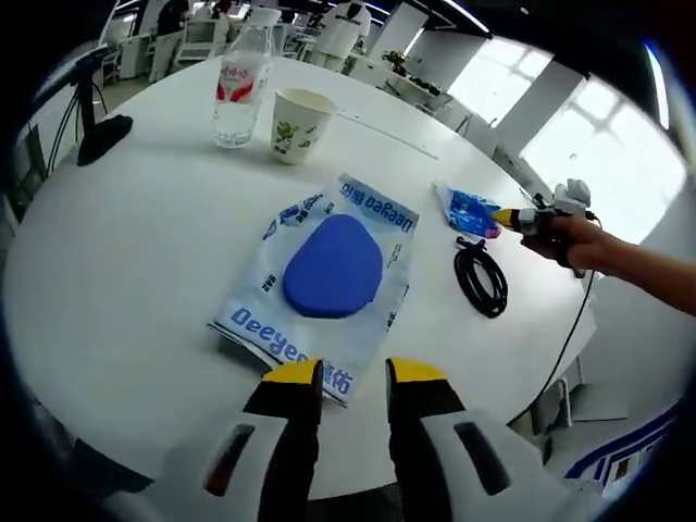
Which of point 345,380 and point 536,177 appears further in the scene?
point 536,177

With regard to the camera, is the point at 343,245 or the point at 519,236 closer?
the point at 343,245

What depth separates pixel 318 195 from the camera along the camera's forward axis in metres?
0.229

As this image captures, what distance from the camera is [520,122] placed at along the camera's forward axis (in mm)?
2046

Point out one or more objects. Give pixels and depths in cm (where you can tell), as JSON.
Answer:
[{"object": "clear bag", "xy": [332, 272]}, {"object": "black cable", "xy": [482, 280]}, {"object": "red-labelled bottle", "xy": [241, 87], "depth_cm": 16.4}, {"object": "printed paper cup", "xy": [299, 123], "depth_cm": 20.5}, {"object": "table", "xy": [131, 250]}]

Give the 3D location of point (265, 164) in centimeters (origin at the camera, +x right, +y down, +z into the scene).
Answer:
(-10.4, -11.0, 23.7)

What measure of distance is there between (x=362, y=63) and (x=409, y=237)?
3099 millimetres

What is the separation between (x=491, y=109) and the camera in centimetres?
254.0

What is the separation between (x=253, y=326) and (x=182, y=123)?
1.033 feet

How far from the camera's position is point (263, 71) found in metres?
0.164

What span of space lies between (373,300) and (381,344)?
0.038 m

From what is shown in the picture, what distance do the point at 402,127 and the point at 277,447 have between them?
2.216ft

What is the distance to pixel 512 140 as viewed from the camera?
2193 millimetres

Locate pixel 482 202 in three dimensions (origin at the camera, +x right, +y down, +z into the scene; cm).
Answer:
(23.7, -10.6, 37.5)

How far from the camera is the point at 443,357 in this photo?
0.200 meters

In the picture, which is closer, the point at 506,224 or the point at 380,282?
the point at 380,282

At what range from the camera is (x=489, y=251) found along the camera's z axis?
1.215 feet

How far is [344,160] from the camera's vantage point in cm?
31.1
